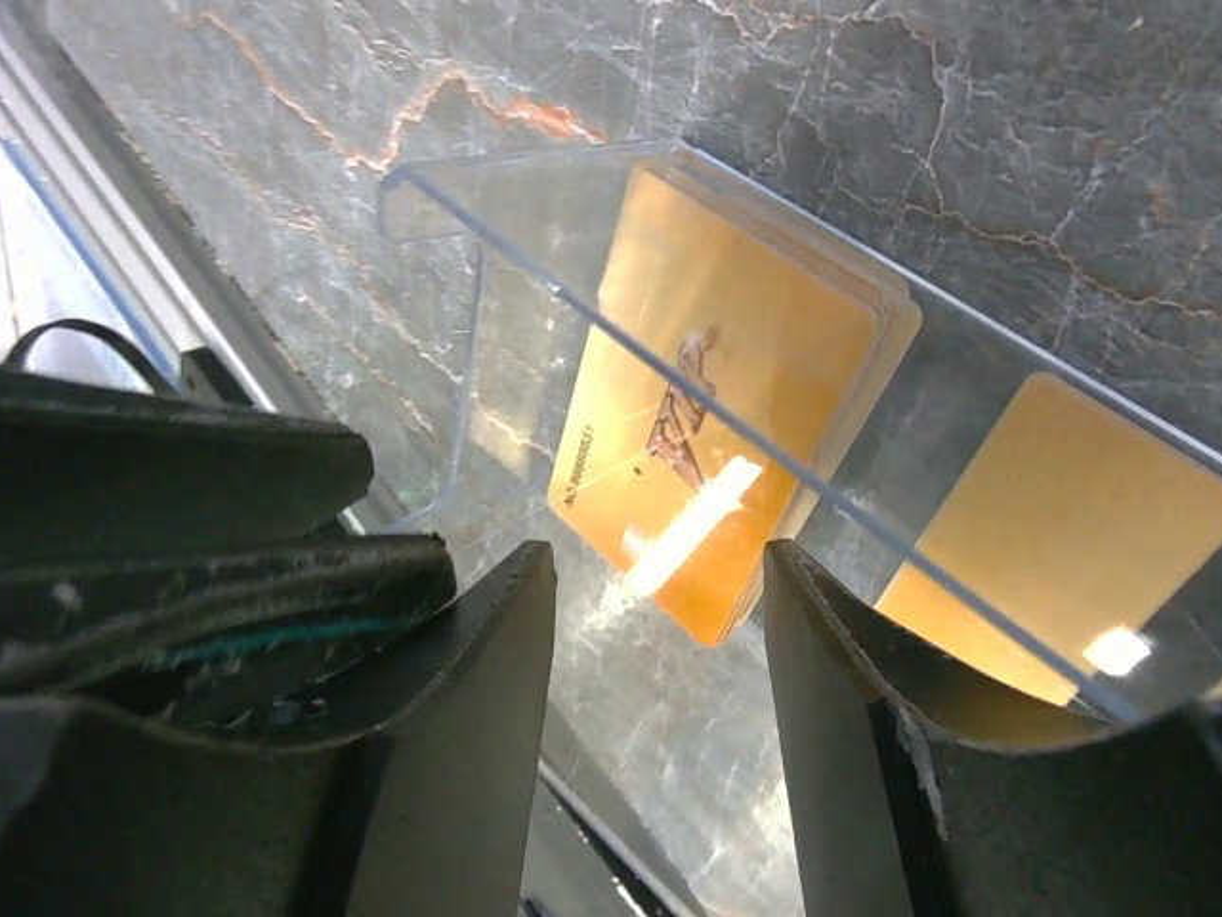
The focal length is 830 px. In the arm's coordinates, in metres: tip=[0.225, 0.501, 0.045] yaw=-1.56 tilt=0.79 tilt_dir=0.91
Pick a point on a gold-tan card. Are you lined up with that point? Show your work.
Gold-tan card: pixel (667, 491)
Spot straight below the gripper: (727, 512)
Error right in the image ≈ -0.015 m
Error up in the image ≈ 0.000 m
Image right, in the arm's axes = (cos(yaw), sin(yaw)) = (cos(-1.56), sin(-1.56)) = (0.011, -1.000)
Image up, in the arm's axes = (-sin(yaw), cos(yaw)) = (1.000, 0.011)
Move = error right · image right + error up · image up = -0.015 · (0.011, -1.000) + 0.000 · (1.000, 0.011) = (0.000, 0.015) m
Goal = tip + move = (0.225, 0.501) + (0.000, 0.015) = (0.225, 0.516) m
Distance to move = √(0.000² + 0.015²) = 0.015 m
Lined up (within 0.02 m)? 0.015 < 0.02, so yes
